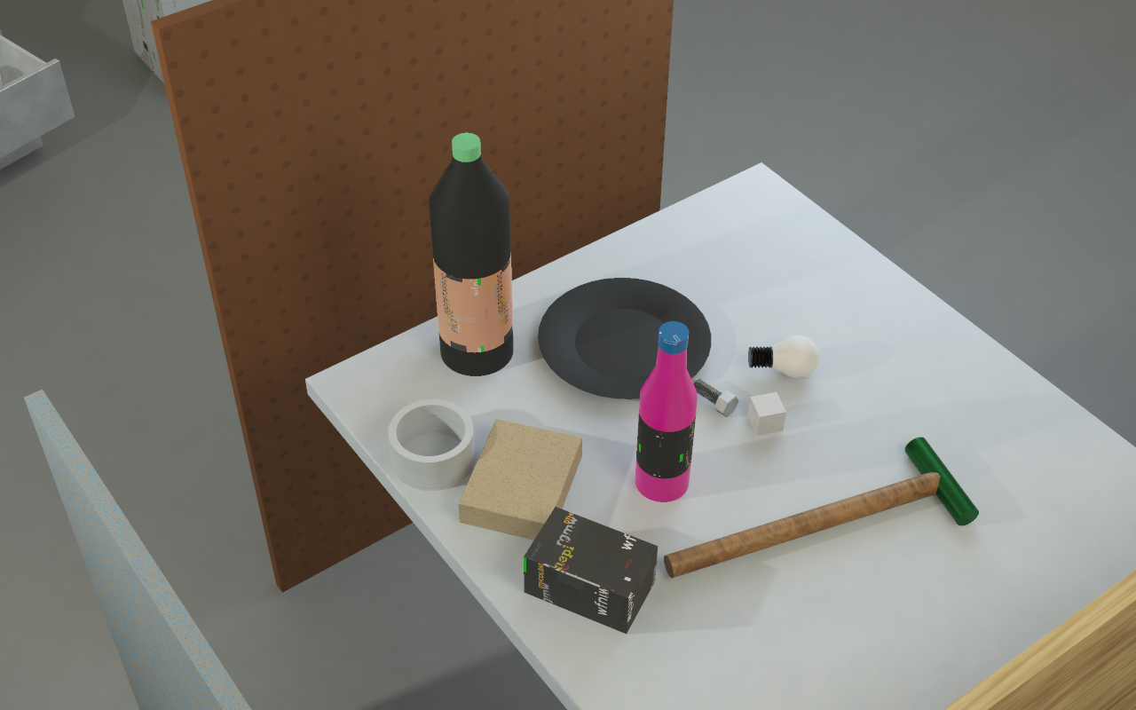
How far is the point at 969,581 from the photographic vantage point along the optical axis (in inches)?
60.94

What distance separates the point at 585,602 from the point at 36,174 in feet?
6.705

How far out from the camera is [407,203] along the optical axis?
1998 mm

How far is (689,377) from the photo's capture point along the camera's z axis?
152.0cm

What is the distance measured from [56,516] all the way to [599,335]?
44.66 inches

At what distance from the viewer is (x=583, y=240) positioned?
227.5cm

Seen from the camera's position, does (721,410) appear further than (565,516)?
Yes

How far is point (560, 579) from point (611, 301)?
458mm

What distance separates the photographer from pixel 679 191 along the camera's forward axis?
3059mm

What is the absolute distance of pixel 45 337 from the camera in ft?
9.002

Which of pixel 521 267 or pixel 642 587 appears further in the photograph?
pixel 521 267

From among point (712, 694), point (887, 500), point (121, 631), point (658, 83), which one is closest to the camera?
point (712, 694)

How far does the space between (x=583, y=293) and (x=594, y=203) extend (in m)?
0.429

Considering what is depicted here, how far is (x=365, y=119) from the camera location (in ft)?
6.116

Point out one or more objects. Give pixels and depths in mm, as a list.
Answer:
- bulb (787, 357): 1724 mm
- bolt (717, 398): 1706 mm

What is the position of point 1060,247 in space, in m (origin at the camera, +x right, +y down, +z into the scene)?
(0.976, -0.214, 2.943)

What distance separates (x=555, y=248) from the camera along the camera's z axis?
7.361ft

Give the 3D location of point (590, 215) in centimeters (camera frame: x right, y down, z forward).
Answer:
(3.4, -21.2, 224.8)
